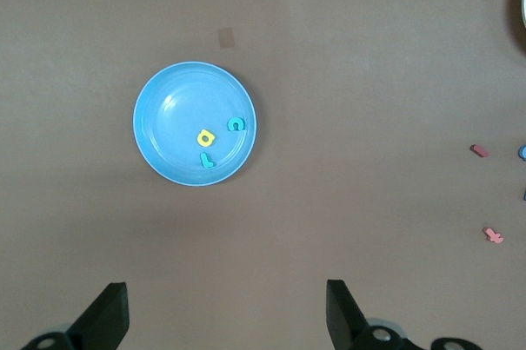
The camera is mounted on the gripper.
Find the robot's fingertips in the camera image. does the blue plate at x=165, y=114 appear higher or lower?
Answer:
Higher.
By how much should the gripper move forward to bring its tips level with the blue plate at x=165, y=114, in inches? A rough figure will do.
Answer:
Around 16 in.
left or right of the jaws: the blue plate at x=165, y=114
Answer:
Left.
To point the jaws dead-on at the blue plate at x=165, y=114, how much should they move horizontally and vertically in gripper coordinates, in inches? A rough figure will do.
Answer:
Left by 5 in, then up by 4 in.
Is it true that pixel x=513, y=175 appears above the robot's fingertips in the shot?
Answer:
Yes.
